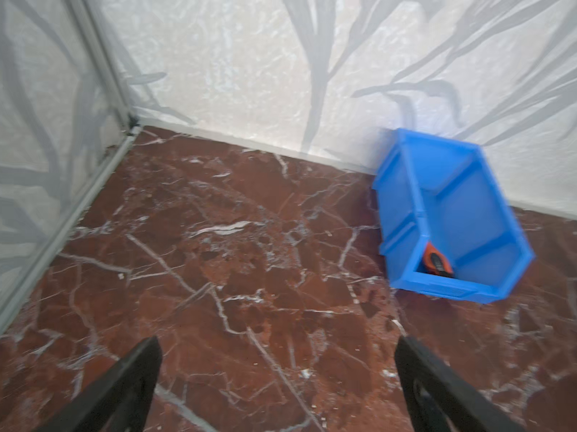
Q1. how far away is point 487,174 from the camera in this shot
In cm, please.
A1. Around 40.7 cm.

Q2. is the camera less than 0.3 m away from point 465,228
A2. No.

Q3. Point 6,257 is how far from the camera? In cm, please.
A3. Around 33.3 cm.

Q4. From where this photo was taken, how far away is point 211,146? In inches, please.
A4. Around 19.1 in.

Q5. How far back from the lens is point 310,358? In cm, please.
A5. Around 32.2 cm.

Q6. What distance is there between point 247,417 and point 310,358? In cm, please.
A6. Around 9.7 cm.

